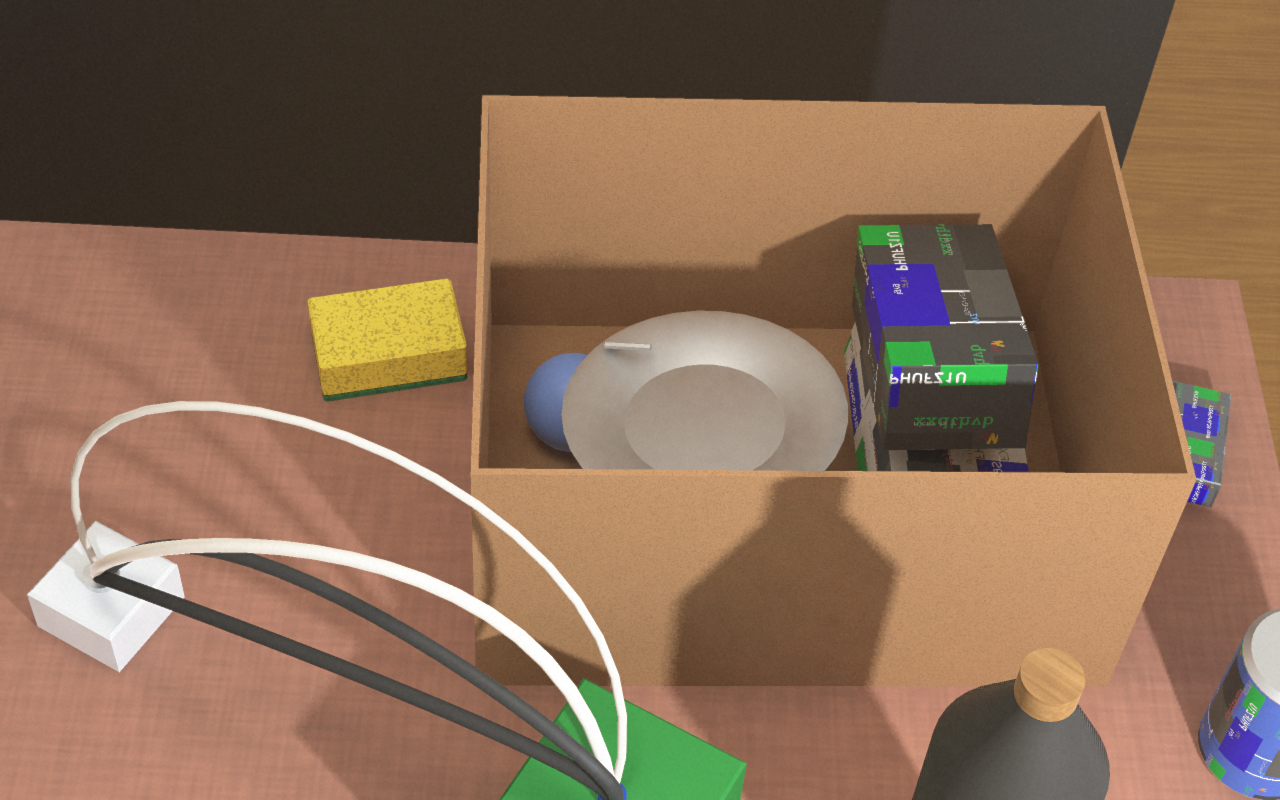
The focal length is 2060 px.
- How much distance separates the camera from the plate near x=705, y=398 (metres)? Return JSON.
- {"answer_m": 1.34}
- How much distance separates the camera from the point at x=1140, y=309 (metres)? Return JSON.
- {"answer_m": 1.23}
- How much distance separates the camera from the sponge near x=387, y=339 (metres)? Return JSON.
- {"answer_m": 1.41}
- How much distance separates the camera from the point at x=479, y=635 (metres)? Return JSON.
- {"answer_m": 1.24}
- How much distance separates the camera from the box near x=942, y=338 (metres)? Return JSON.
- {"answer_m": 1.27}
